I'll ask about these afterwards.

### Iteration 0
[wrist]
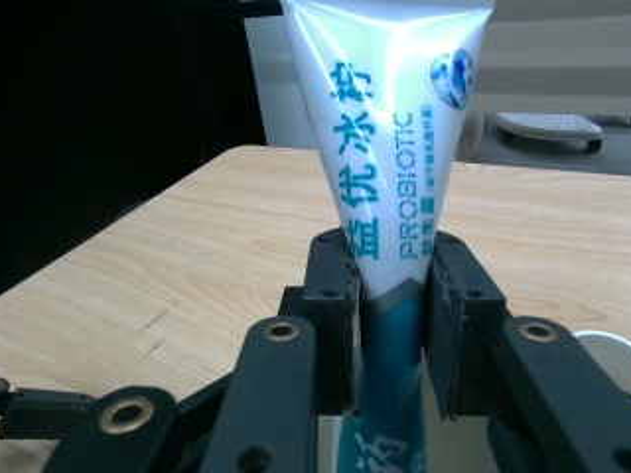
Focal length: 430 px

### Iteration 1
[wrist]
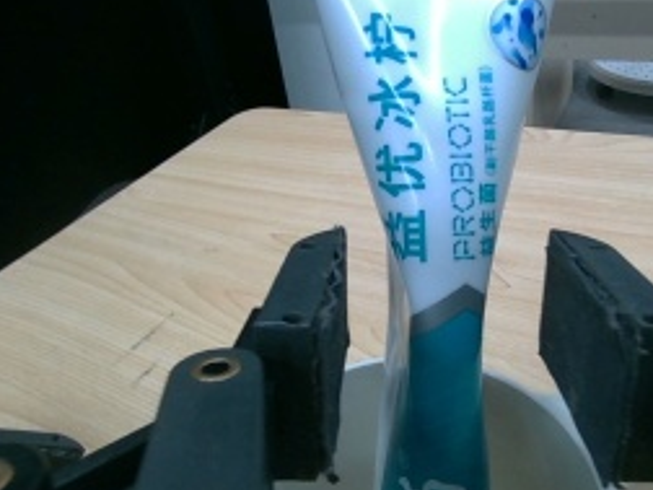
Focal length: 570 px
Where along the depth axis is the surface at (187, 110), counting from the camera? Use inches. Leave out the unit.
61.0
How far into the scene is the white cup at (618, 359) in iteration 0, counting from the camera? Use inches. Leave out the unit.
7.8
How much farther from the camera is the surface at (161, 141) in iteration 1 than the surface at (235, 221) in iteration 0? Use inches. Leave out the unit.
50.1
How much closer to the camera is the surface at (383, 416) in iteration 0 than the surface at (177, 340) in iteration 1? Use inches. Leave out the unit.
8.4
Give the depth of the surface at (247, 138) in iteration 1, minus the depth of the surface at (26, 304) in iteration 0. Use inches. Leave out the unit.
6.6
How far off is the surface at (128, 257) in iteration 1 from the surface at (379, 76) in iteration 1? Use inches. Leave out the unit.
13.2
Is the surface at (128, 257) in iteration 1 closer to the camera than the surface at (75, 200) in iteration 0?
yep
